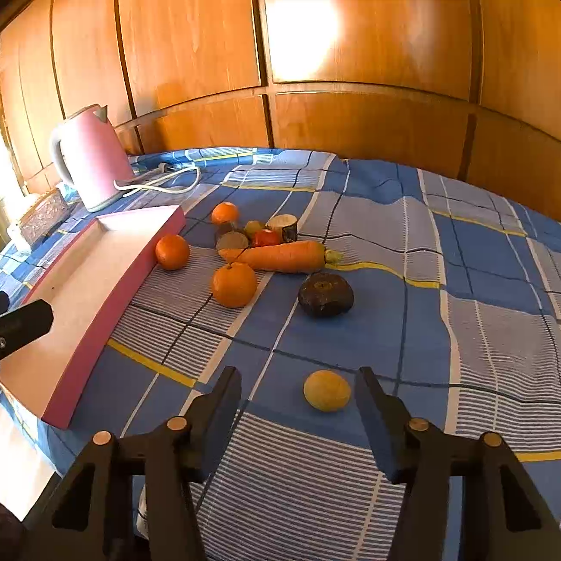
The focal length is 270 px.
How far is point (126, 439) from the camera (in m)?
0.065
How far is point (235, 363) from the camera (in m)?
0.188
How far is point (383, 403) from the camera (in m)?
0.085
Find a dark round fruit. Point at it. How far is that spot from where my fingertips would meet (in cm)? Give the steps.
Where the fingertips would meet: at (299, 374), depth: about 12.9 cm
Dark round fruit: at (325, 294), depth: about 20.7 cm
Forward = object depth - fingertip depth = 20.7 - 12.9 = 7.8 cm
Right of the fingertips: about 2.1 cm
Down from the fingertips: about -4.1 cm
Straight-line distance = sqrt(forward^2 + right^2 + down^2) = sqrt(7.8^2 + 2.1^2 + (-4.1)^2) = 9.1 cm
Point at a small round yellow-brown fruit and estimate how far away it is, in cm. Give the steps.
Location: (327, 390)
Edges: (305, 380), (348, 401)
Span in pixels = sqrt((348 - 305)^2 + (401 - 380)^2) = 48 px
Physical span: about 3.0 cm
Distance = focal length * physical span / span in pixels = 270 * 3.0 / 48 = 16.9 cm
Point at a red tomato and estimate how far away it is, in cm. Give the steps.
Location: (265, 236)
Edges: (253, 238), (279, 236)
Span in pixels = sqrt((279 - 253)^2 + (238 - 236)^2) = 26 px
Physical span: about 2.7 cm
Distance = focal length * physical span / span in pixels = 270 * 2.7 / 26 = 28.0 cm
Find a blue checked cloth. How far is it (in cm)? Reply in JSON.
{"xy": [488, 314], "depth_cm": 20.4}
